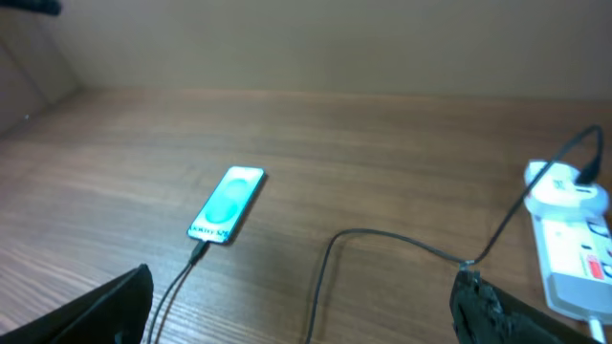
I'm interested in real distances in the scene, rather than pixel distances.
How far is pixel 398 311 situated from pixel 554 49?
20.11 inches

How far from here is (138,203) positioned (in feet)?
1.695

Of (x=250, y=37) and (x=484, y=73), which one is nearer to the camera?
(x=484, y=73)

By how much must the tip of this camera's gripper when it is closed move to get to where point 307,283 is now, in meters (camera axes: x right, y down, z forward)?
(0.005, 0.098, 0.271)

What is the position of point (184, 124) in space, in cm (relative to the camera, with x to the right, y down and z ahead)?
(-26.4, -10.3, 68.8)

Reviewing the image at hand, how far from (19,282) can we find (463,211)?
61.5cm

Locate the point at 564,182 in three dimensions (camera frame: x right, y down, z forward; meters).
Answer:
(0.296, 0.012, 0.347)

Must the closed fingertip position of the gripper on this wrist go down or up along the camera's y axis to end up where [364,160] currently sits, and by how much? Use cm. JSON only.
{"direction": "up", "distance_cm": 5.3}

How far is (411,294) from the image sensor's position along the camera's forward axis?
0.337 metres

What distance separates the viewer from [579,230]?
33.6cm

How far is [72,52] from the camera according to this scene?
2.902ft

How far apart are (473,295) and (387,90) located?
0.624 meters

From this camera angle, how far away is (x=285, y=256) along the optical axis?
0.398 meters

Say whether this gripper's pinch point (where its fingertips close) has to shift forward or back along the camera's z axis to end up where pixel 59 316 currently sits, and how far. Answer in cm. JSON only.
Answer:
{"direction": "back", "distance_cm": 3.2}

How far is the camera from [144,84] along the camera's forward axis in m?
0.877

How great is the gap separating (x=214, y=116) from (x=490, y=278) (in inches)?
23.33

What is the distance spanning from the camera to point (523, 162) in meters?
0.458

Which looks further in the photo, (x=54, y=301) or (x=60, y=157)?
(x=60, y=157)

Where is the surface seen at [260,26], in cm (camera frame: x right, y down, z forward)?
(-8.9, -30.4, 64.9)

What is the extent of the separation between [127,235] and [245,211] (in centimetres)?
18.1

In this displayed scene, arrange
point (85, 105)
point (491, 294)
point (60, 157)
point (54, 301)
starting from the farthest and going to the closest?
point (85, 105) > point (60, 157) > point (54, 301) > point (491, 294)

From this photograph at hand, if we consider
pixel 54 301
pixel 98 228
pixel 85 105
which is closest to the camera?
pixel 54 301

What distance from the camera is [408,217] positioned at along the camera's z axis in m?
0.415

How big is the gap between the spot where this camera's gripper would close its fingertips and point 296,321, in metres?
0.271

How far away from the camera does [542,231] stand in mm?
347

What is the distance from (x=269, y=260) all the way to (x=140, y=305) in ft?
1.044

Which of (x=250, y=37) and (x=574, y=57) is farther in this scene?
(x=250, y=37)
